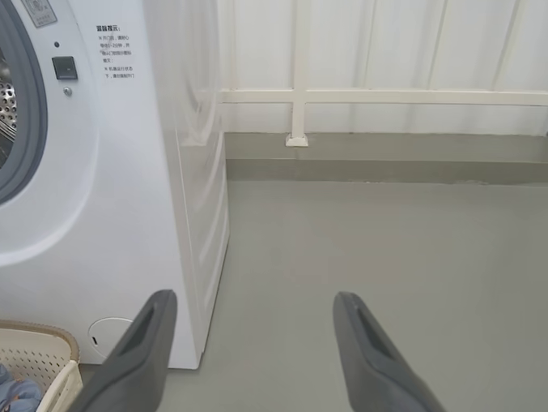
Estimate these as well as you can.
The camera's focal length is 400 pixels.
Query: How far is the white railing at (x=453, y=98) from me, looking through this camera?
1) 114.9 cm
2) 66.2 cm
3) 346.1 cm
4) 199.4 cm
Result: 1
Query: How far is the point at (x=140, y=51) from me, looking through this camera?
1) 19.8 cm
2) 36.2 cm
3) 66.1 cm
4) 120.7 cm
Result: 2
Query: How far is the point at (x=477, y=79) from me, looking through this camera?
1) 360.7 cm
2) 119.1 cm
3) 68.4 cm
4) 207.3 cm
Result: 2
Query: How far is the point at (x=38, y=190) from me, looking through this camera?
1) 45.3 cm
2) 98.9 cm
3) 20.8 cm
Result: 1
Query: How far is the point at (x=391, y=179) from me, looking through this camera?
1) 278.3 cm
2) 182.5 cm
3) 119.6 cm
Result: 3
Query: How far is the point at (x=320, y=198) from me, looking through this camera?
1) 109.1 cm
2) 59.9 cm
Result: 1
